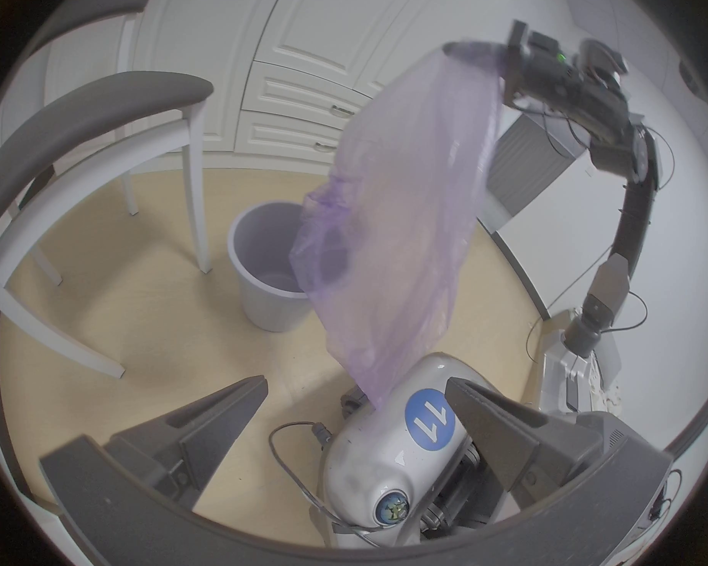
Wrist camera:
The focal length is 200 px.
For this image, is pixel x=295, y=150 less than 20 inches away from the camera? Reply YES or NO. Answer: NO.
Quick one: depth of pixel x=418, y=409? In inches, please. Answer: 10
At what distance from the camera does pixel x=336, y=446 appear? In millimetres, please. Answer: 214
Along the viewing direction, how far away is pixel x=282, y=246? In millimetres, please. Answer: 468
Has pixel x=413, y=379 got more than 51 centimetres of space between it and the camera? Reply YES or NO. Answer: NO.
